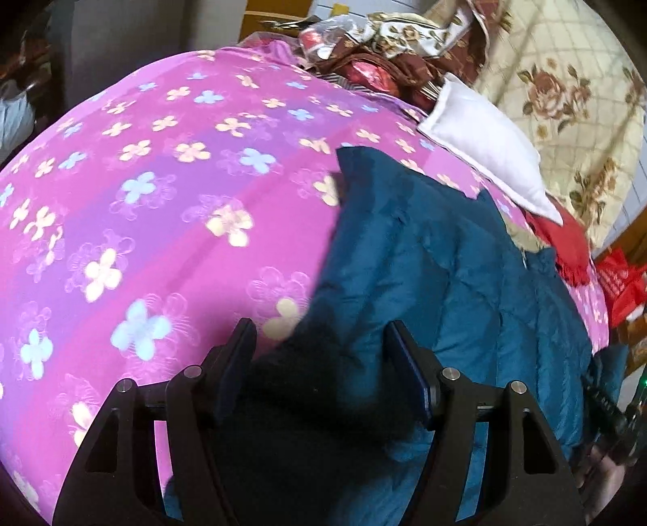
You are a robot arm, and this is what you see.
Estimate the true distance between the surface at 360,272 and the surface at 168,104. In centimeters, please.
Best guess: 36.9 cm.
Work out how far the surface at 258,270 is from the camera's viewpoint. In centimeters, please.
Roughly 17.4 cm from the viewpoint.
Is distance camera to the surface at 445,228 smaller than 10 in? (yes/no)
yes
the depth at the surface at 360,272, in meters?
About 0.136 m.
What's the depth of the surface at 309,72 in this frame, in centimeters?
The surface at 309,72 sits about 55.6 cm away.
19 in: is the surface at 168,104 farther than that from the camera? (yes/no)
no
